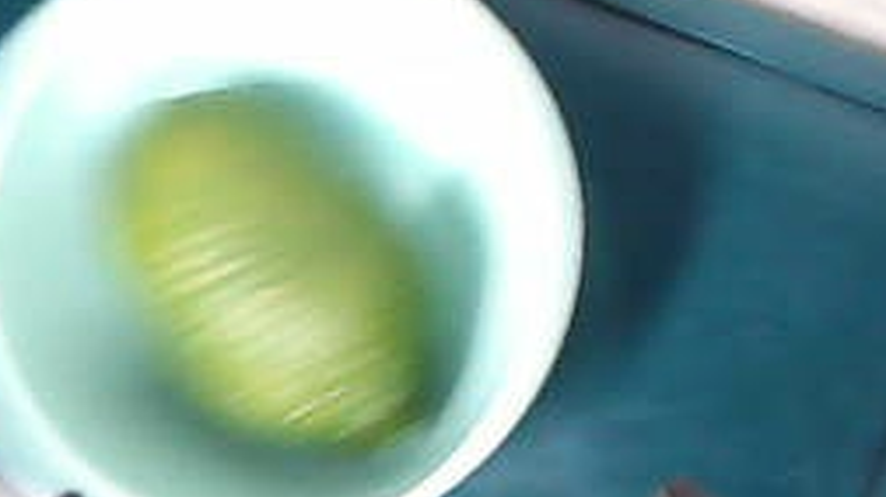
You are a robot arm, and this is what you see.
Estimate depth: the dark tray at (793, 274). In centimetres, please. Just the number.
32.9
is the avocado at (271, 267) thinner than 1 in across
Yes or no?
no
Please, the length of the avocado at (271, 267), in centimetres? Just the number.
7.5
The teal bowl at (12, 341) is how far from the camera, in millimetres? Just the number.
309
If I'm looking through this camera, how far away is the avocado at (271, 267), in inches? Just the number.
11.7
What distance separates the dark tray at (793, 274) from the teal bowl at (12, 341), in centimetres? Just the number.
16.0
